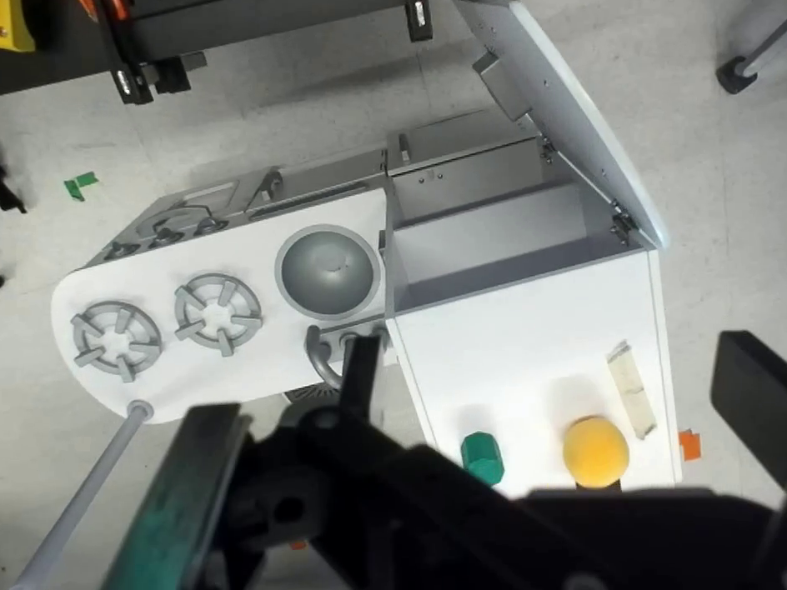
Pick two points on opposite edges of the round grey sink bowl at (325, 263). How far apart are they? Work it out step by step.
Actual size ≈ 15.5 cm
Edge pixels: (328, 225), (328, 319)
Size in the image = 319 − 225 = 94 px
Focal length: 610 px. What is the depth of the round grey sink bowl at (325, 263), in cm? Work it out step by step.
Depth = focal length × actual size / size in the image = 610 × 15.5 / 94 = 100.6 cm
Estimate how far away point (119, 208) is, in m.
1.320
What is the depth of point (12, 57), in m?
0.534
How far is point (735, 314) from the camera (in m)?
1.576
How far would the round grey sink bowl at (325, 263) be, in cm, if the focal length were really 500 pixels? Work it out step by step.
Depth = focal length × actual size / size in the image = 500 × 15.5 / 94 = 82.4 cm
